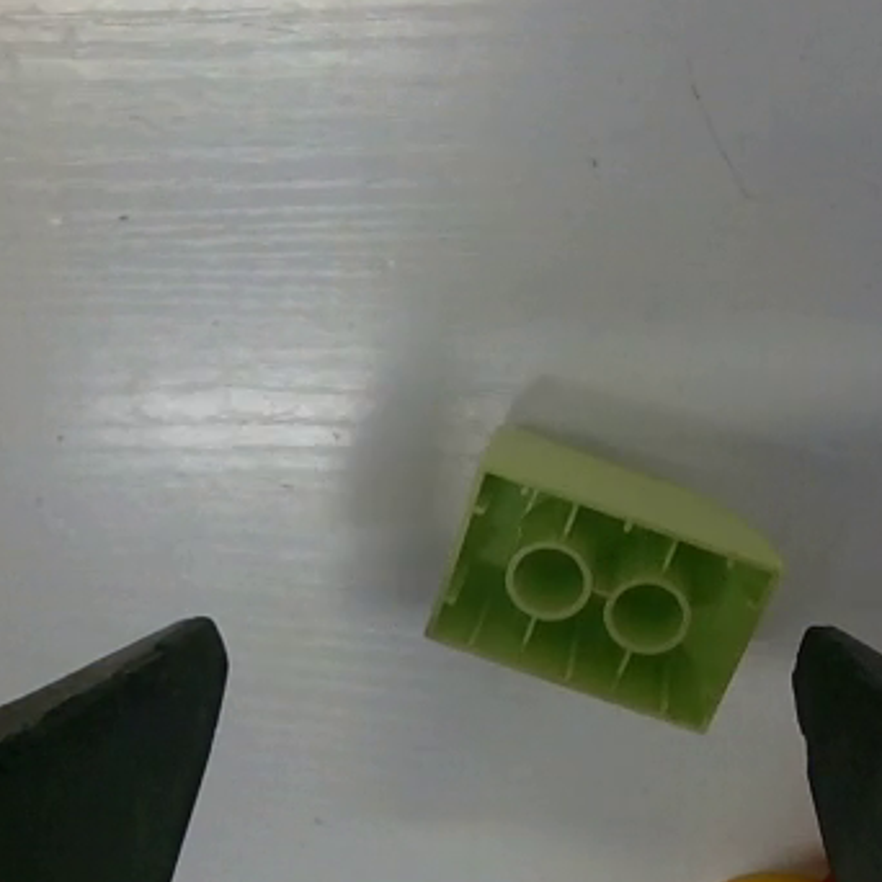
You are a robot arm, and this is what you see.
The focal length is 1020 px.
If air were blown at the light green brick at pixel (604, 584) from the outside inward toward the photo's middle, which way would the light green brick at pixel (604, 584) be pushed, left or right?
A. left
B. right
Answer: A
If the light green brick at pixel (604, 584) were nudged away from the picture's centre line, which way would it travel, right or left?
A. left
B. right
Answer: B
